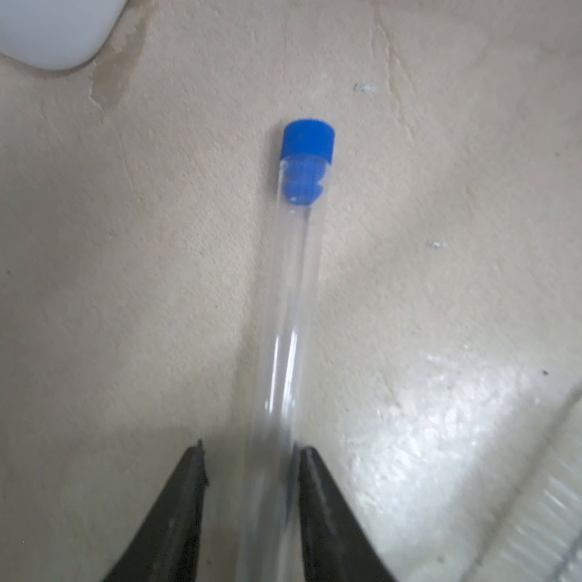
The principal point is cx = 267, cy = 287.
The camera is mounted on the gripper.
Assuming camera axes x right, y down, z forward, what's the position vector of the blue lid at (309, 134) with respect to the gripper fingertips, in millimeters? (18, -92, 4)
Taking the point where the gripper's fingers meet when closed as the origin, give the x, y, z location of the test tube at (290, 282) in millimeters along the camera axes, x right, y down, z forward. (13, -51, 8)
